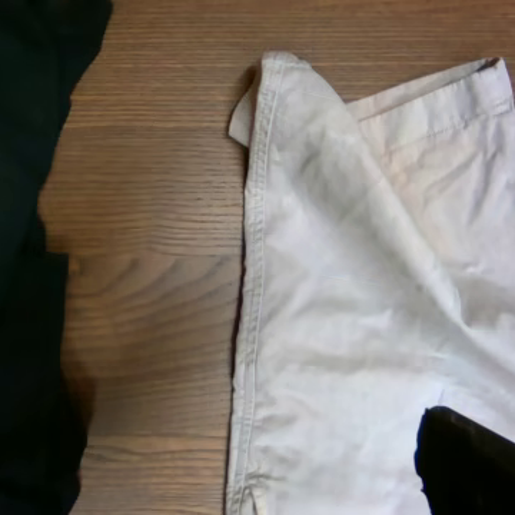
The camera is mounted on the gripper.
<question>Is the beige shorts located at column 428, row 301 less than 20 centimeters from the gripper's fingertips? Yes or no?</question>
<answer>No</answer>
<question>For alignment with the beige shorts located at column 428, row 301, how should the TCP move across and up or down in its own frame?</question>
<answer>16.3 centimeters to the right, 9.9 centimeters down</answer>
